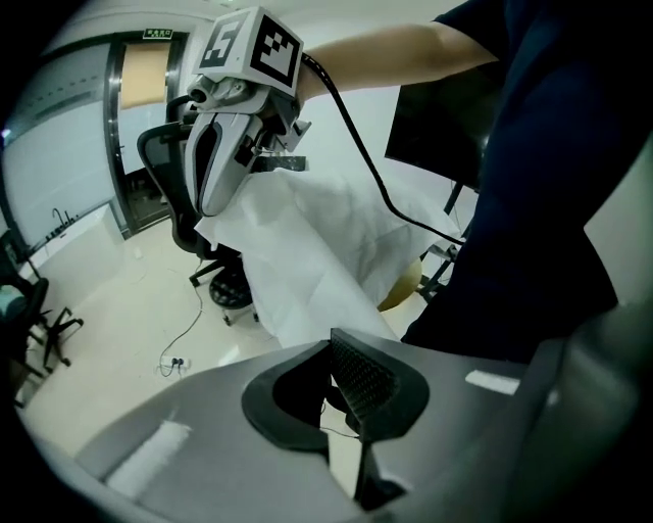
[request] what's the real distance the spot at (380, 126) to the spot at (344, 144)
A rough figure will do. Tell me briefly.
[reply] Straight-line distance, the spot at (380, 126) to the spot at (344, 144): 35cm.
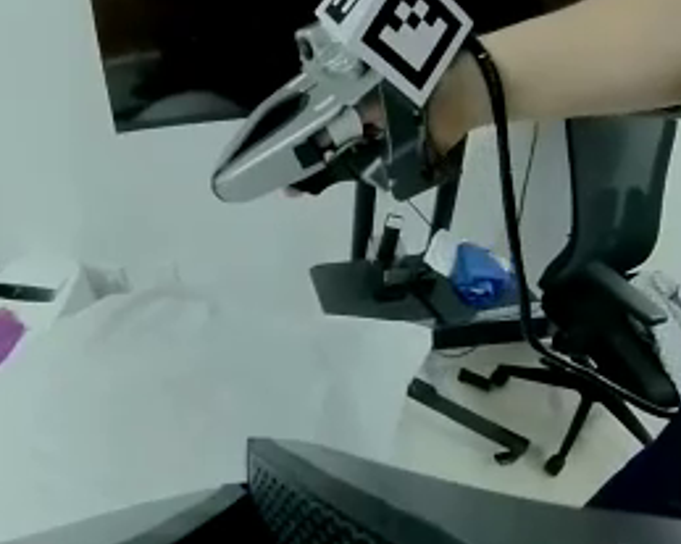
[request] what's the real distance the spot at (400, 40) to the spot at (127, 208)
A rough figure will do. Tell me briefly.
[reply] Straight-line distance, the spot at (400, 40) to the spot at (127, 208): 108cm.
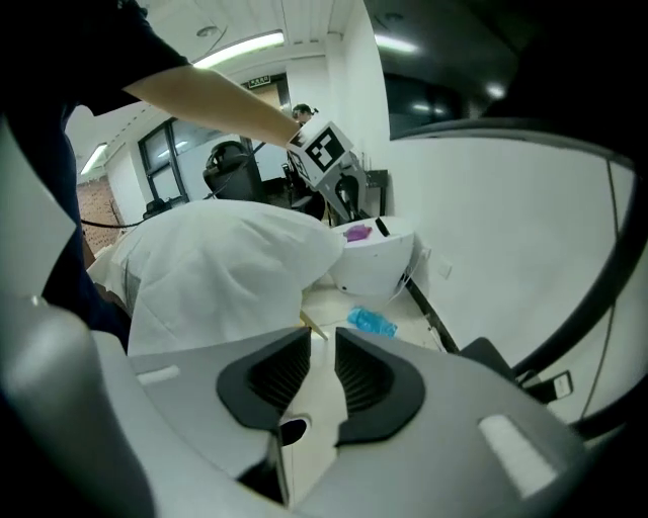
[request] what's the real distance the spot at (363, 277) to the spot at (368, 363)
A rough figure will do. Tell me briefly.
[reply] Straight-line distance, the spot at (363, 277) to the spot at (368, 363): 99cm.
